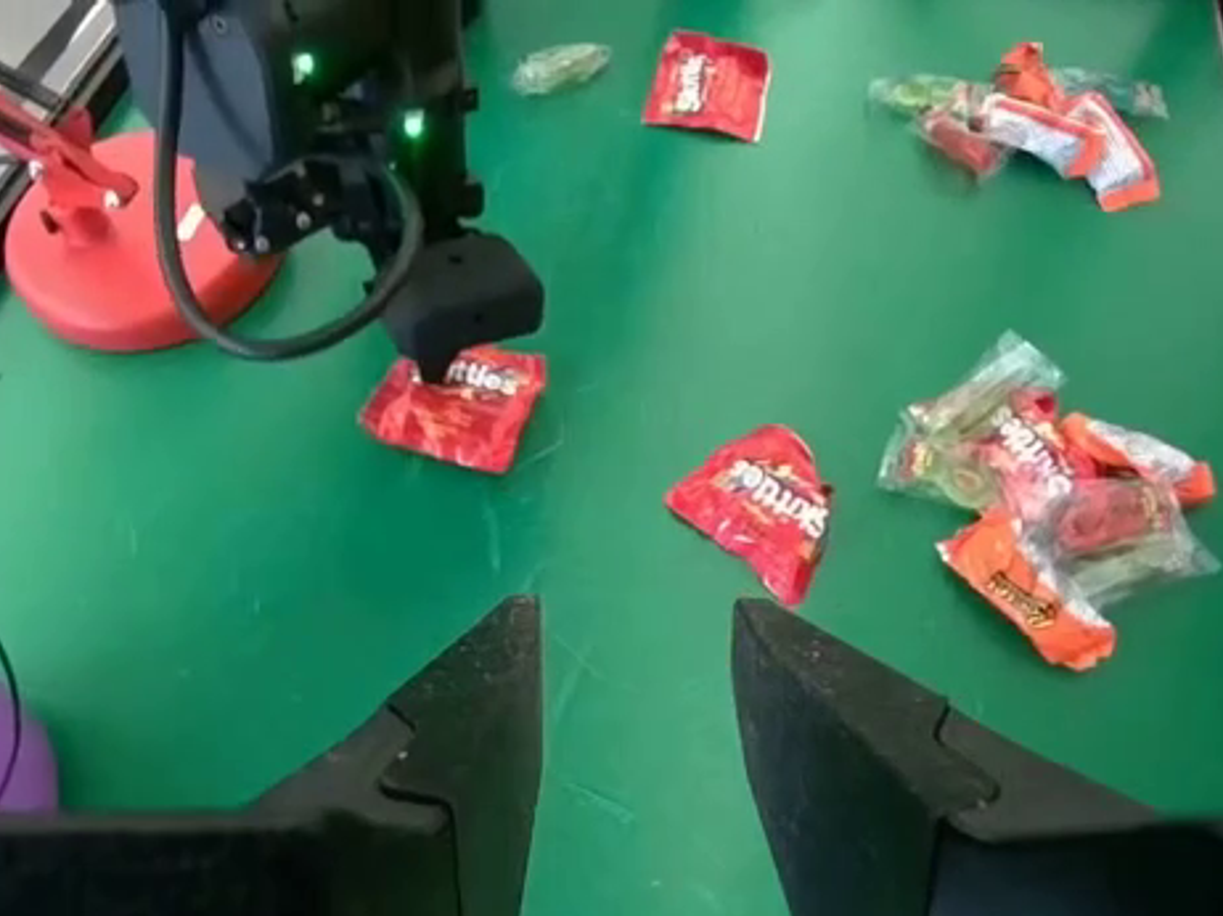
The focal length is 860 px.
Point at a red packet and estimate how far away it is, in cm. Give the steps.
Pixel: (453, 422)
Edge pixels: (387, 375), (528, 419)
Span in the image = √((528 - 387)² + (419 - 375)²) = 148 px
True span ≈ 7.8 cm
Depth = focal length · true span / span in the image = 860 · 7.8 / 148 = 45.3 cm
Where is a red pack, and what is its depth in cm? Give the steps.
Pixel: (753, 499)
Edge pixels: (713, 455), (821, 544)
Span in the image = √((821 - 713)² + (544 - 455)²) = 140 px
True span ≈ 6.8 cm
Depth = focal length · true span / span in the image = 860 · 6.8 / 140 = 41.8 cm
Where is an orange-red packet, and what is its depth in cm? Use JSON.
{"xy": [1012, 573], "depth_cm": 38.0}
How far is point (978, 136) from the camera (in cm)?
52.1
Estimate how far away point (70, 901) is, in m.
0.04
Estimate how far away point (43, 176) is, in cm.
41.6
